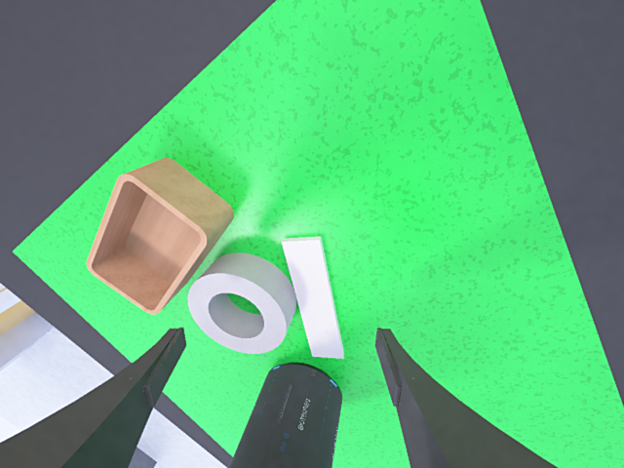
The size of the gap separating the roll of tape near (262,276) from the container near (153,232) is 0.5 centimeters.
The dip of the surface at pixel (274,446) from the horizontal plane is 90°.
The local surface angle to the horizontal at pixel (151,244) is 0°.
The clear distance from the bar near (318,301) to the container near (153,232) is 2.7 centimeters.
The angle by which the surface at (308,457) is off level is 90°.
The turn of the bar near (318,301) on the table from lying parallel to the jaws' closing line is 78°.
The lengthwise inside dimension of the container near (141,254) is 6.8 centimeters.
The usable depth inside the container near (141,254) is 2.3 centimeters.
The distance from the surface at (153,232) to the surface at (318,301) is 9.8 centimeters.
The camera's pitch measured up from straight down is 32°.
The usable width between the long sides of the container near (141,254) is 3.9 centimeters.
